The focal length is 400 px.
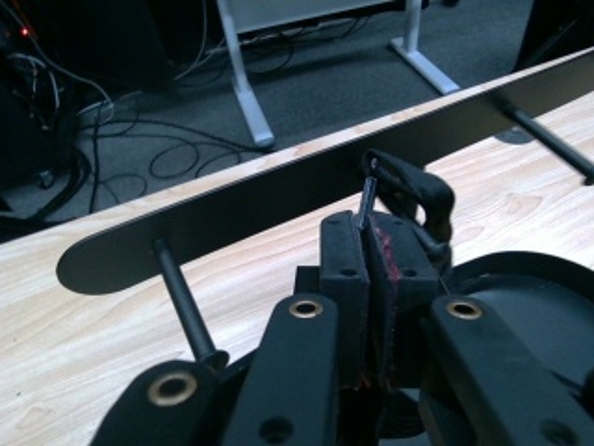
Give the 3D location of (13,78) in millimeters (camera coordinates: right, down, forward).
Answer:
(-946, -482, 1401)

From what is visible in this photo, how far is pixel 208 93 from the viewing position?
1700 millimetres

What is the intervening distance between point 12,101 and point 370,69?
1275 mm

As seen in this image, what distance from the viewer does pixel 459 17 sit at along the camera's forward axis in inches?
76.04

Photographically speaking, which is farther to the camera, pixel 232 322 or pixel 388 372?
pixel 232 322

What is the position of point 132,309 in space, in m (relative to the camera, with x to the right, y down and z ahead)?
(-0.129, 0.068, 0.325)

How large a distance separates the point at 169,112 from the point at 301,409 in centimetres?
173.6

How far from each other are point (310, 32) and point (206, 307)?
191.7 cm

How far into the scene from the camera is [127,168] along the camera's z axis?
57.37 inches

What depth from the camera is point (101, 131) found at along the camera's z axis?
161.1cm

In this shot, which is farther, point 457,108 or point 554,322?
point 554,322

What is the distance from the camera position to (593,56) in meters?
0.153

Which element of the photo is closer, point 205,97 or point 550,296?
point 550,296

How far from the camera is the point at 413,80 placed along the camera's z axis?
1.616 m

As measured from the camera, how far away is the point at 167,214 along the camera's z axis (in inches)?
4.30

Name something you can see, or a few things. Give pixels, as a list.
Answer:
- thin black hook [405,190]

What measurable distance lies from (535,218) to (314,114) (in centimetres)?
127.7

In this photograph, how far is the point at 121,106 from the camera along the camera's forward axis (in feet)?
5.607
